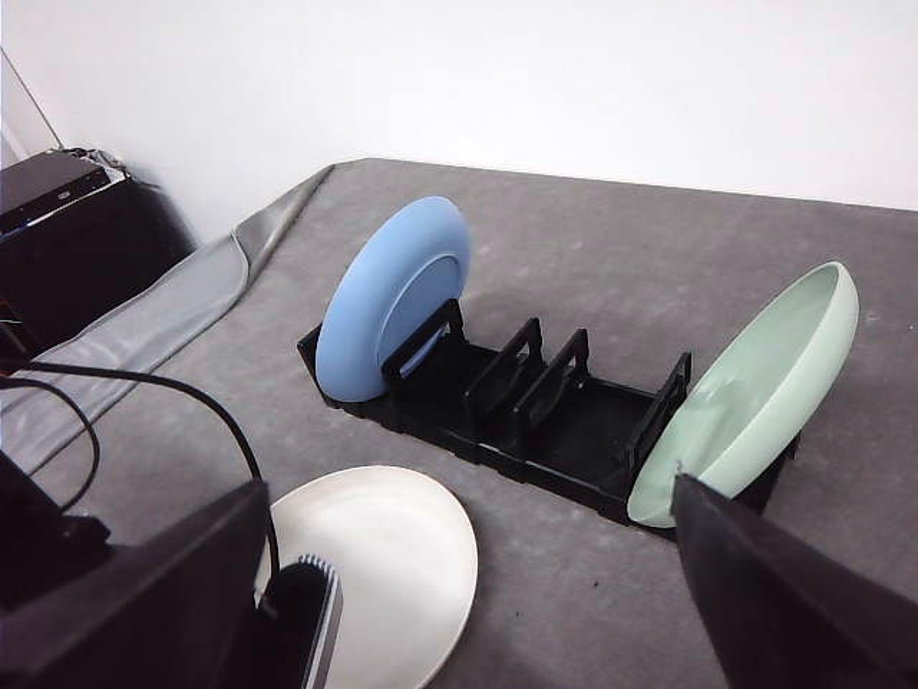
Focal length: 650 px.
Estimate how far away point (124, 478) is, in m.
0.628
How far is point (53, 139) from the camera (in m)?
1.914
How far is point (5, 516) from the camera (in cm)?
25.8
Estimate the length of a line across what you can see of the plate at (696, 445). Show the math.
True size ≈ 17.9 cm
Edge pixels: (651, 526), (851, 279)
Size in the image = √((851 − 651)² + (526 − 279)²) = 318 px
